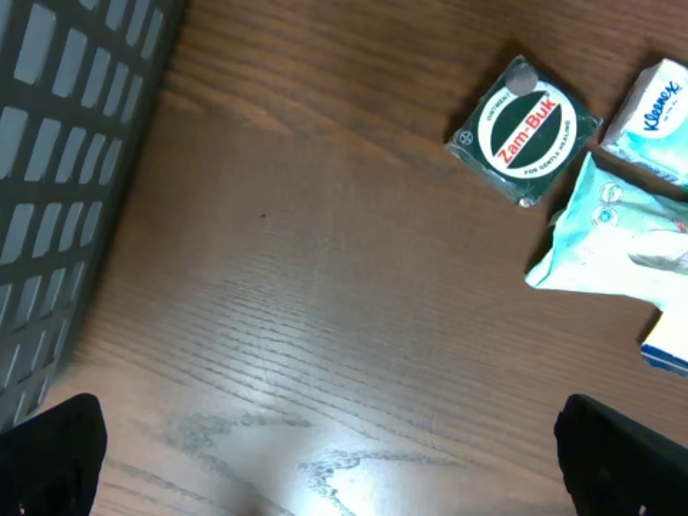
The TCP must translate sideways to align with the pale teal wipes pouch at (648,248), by 18.1 cm right.
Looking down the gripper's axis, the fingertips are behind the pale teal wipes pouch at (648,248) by 16.4 cm.
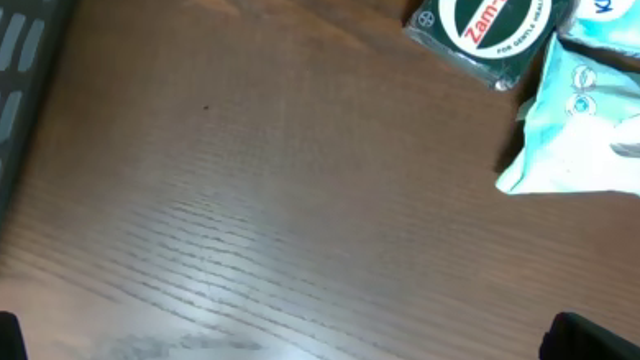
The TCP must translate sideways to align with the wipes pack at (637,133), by 17.6 cm right.
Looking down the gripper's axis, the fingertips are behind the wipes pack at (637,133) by 16.7 cm.
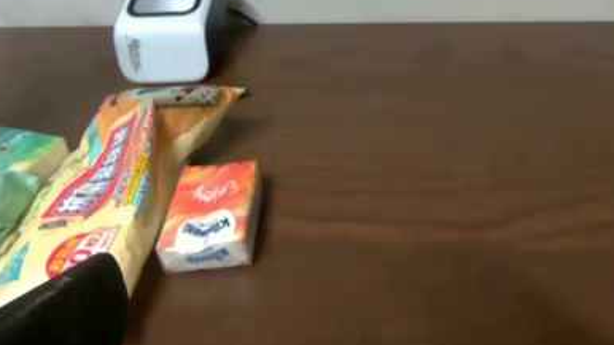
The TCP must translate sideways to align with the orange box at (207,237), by 9.8 cm left.
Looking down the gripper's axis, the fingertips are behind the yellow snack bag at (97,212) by 17.1 cm.
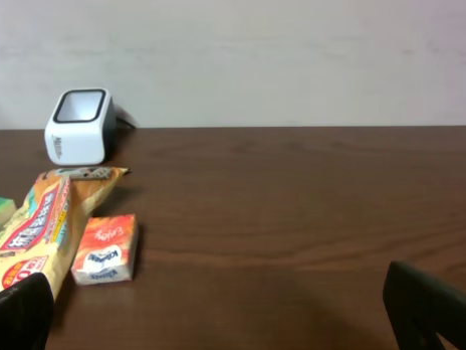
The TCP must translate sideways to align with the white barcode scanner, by 19.6 cm left.
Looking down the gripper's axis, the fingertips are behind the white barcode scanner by 39.8 cm.
